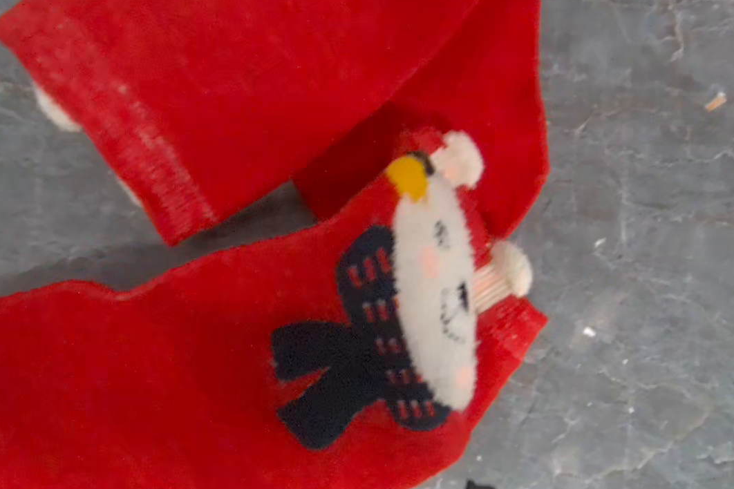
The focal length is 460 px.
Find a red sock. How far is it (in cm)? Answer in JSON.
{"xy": [323, 9], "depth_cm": 12.4}
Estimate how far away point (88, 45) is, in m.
0.115
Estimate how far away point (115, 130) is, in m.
0.115
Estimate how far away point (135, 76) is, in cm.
11.5
